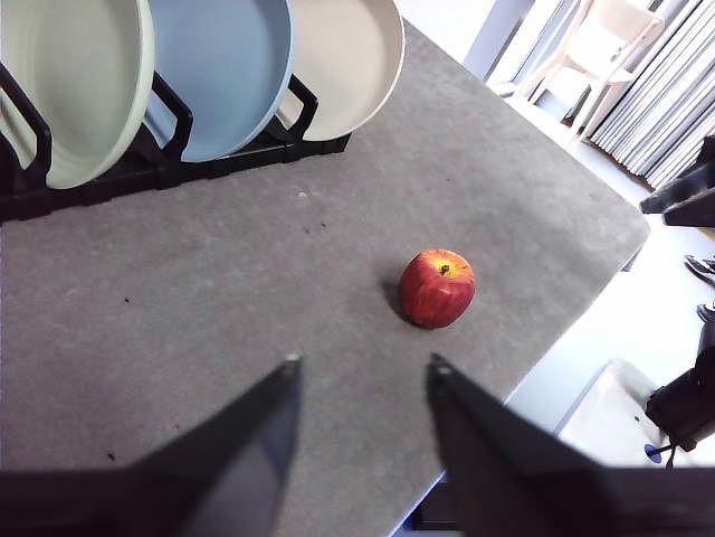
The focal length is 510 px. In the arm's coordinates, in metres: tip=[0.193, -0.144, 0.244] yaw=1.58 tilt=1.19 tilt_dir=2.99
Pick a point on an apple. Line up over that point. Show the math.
Apple: at (438, 285)
Spot straight below the gripper: below the image
Error right in the image ~ 0.141 m
Error up in the image ~ 0.242 m
Image right, in the arm's axes = (cos(yaw), sin(yaw)) = (cos(1.58), sin(1.58)) = (-0.009, 1.000)
Image up, in the arm's axes = (-sin(yaw), cos(yaw)) = (-1.000, -0.009)
Move = error right * image right + error up * image up = 0.141 * (-0.009, 1.000) + 0.242 * (-1.000, -0.009) = (-0.243, 0.139) m
Target = tip + move = (0.193, -0.144) + (-0.243, 0.139) = (-0.050, -0.005) m
Distance to move = sqrt((-0.243)**2 + 0.139**2) = 0.280 m
Lined up before the move (within 0.02 m)? 0.280 >= 0.02, so no
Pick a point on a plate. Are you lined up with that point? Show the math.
Plate: at (225, 50)
Spot straight below the gripper: below the image
Error right in the image ~ -0.095 m
Error up in the image ~ 0.419 m
Image right, in the arm's axes = (cos(yaw), sin(yaw)) = (cos(1.58), sin(1.58)) = (-0.009, 1.000)
Image up, in the arm's axes = (-sin(yaw), cos(yaw)) = (-1.000, -0.009)
Move = error right * image right + error up * image up = -0.095 * (-0.009, 1.000) + 0.419 * (-1.000, -0.009) = (-0.418, -0.099) m
Target = tip + move = (0.193, -0.144) + (-0.418, -0.099) = (-0.225, -0.243) m
Distance to move = sqrt((-0.418)**2 + (-0.099)**2) = 0.430 m
Lined up (within 0.02 m)? 0.430 >= 0.02, so no
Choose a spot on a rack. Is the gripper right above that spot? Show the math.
Rack: at (150, 167)
Spot straight below the gripper: below the image
Error right in the image ~ -0.132 m
Error up in the image ~ 0.329 m
Image right, in the arm's axes = (cos(yaw), sin(yaw)) = (cos(1.58), sin(1.58)) = (-0.009, 1.000)
Image up, in the arm's axes = (-sin(yaw), cos(yaw)) = (-1.000, -0.009)
Move = error right * image right + error up * image up = -0.132 * (-0.009, 1.000) + 0.329 * (-1.000, -0.009) = (-0.328, -0.135) m
Target = tip + move = (0.193, -0.144) + (-0.328, -0.135) = (-0.135, -0.279) m
Distance to move = sqrt((-0.328)**2 + (-0.135)**2) = 0.355 m
Lined up (within 0.02 m)? 0.355 >= 0.02, so no
